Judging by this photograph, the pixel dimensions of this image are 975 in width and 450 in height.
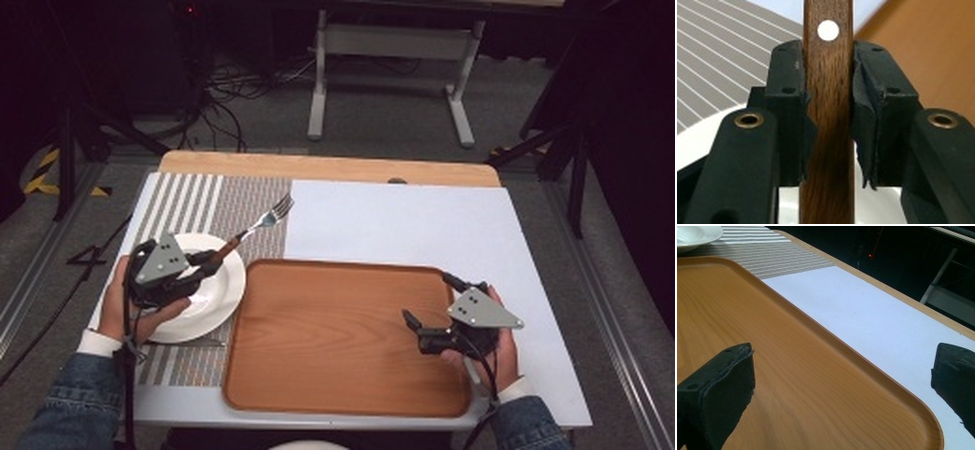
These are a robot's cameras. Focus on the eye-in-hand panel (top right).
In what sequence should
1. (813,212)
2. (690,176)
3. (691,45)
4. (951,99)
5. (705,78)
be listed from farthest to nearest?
(691,45), (705,78), (951,99), (813,212), (690,176)

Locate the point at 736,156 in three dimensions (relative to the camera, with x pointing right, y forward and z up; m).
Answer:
(-0.017, 0.065, -0.009)

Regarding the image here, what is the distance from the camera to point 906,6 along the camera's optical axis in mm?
266

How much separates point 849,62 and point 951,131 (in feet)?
0.13

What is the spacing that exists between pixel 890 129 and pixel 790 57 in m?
0.04

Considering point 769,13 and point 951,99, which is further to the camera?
point 769,13

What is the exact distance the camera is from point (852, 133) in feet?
0.33

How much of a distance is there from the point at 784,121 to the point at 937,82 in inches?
6.49

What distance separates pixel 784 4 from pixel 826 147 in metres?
0.24

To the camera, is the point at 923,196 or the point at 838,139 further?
the point at 838,139

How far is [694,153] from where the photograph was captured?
0.641 feet

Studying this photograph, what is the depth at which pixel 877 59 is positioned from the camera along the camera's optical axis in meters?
0.10

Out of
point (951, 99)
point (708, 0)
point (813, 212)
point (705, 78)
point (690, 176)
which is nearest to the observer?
point (690, 176)

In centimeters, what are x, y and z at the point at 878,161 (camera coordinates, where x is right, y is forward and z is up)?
(1.3, 8.7, -1.2)

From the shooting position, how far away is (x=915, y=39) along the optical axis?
0.809 feet

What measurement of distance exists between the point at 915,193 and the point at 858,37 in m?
0.18

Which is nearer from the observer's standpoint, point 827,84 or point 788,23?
point 827,84

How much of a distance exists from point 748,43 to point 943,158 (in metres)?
0.25

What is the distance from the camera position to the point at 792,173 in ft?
0.28

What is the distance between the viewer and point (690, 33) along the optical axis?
313mm

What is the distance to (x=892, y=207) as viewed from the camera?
169 mm

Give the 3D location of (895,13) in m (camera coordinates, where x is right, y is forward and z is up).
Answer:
(0.055, 0.264, 0.079)

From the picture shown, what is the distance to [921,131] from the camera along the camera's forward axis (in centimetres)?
7.4
